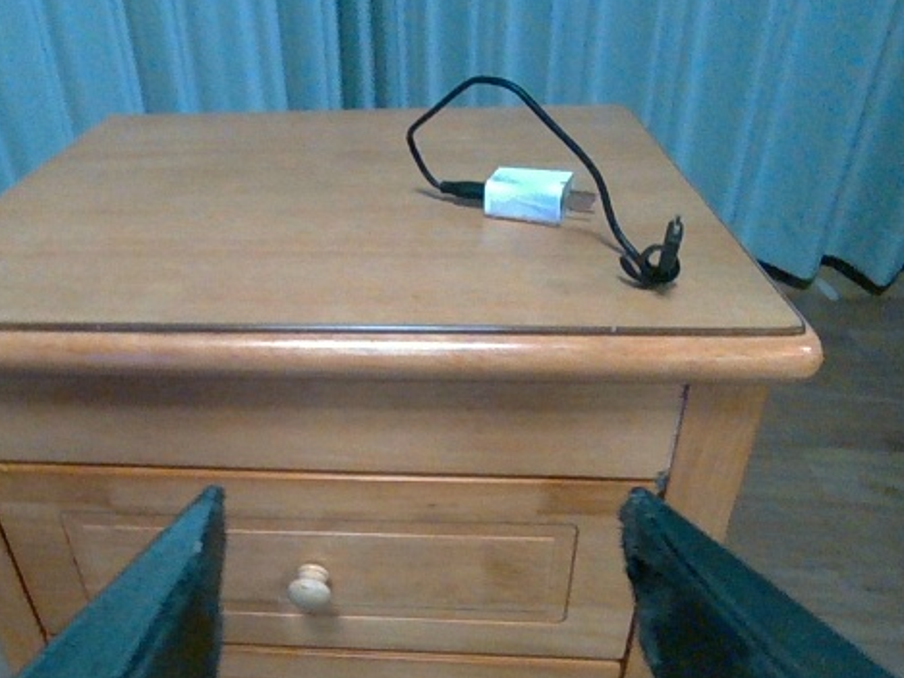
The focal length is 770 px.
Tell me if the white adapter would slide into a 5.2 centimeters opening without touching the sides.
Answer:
yes
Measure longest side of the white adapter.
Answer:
4.8 centimeters
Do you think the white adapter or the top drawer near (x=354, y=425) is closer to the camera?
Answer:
the top drawer
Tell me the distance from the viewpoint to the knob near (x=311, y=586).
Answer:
42.5 centimeters
